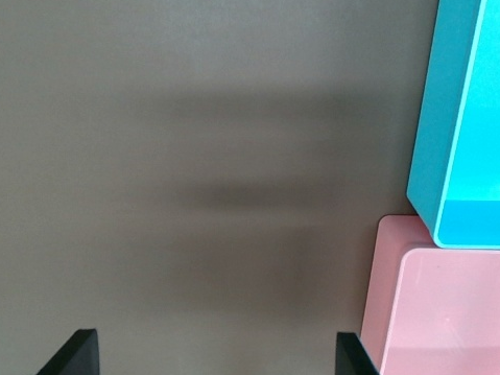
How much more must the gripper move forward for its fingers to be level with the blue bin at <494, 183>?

That'd be 32.0 cm.

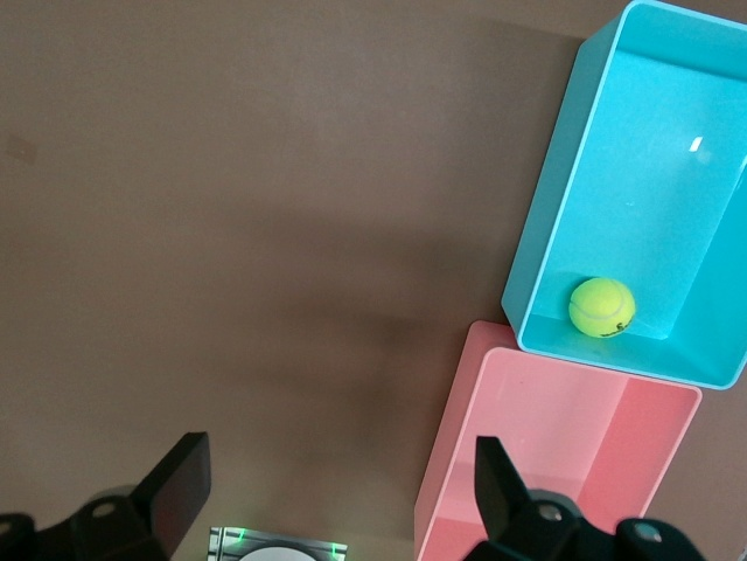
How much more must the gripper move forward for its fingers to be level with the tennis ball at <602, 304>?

That'd be 32.9 cm.

